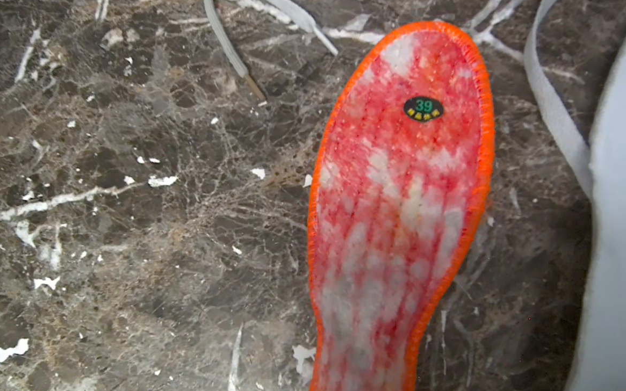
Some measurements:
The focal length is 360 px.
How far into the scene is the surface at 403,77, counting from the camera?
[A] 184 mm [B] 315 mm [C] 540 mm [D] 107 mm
[A] 184 mm
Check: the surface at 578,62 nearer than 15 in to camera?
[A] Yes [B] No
[A] Yes
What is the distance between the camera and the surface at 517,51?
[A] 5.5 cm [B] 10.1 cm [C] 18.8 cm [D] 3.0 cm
[C] 18.8 cm
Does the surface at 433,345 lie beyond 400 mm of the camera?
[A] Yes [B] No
[B] No
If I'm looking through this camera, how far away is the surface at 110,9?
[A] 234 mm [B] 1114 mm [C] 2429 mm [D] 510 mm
[A] 234 mm
